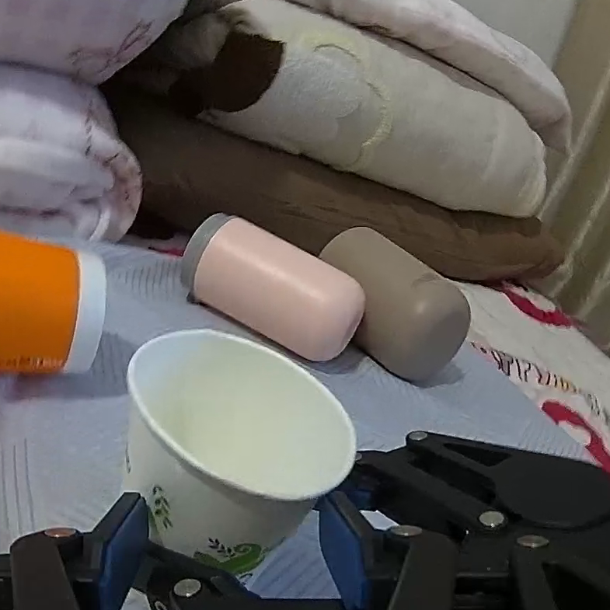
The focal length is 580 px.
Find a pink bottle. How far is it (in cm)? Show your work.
Pixel: (268, 284)
Endpoints: (189, 242), (354, 332)
Size in pixels = sqrt((354 - 189)^2 + (332 - 242)^2) = 188 px
Actual size ≈ 11.7 cm
Distance = focal length * actual size / size in pixels = 580 * 11.7 / 188 = 36.1 cm
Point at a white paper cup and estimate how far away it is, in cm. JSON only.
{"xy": [238, 439], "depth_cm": 18.5}
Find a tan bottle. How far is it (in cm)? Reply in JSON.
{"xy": [415, 323], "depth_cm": 35.1}
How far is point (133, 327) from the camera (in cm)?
33.0
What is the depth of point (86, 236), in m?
0.375
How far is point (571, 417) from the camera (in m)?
0.495
